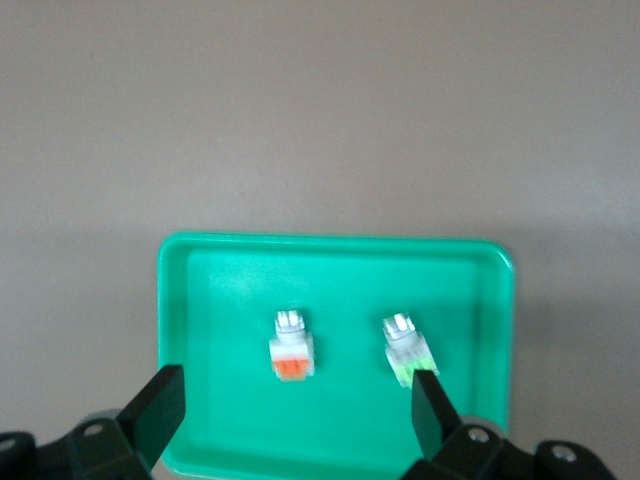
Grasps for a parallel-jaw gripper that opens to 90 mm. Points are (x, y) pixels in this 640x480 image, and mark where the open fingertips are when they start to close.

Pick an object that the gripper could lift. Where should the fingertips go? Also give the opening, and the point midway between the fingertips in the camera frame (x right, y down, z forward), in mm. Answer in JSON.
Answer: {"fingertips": [[265, 341], [323, 338]], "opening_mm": 60, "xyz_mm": [-29, 95, 384]}

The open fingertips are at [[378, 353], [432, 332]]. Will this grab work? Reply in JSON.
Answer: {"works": true}

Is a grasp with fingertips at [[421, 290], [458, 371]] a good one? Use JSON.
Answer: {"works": false, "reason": "misses"}

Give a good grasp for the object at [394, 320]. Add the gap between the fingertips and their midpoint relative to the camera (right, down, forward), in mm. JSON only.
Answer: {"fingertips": [[377, 354], [433, 330]], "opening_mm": 58, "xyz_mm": [78, 93, 367]}

